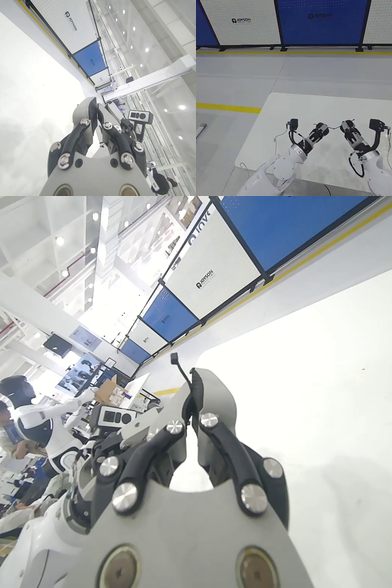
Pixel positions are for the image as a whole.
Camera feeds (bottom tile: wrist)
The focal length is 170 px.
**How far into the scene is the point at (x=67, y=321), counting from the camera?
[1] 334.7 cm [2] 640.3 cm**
1

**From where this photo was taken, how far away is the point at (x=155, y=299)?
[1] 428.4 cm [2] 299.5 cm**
2

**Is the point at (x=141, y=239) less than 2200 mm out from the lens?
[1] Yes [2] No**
2

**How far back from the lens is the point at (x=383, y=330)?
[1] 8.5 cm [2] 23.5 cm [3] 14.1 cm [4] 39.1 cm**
2

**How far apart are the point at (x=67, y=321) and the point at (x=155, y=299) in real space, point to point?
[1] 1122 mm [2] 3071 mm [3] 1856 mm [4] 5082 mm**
3

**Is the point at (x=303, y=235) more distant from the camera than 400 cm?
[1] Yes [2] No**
2

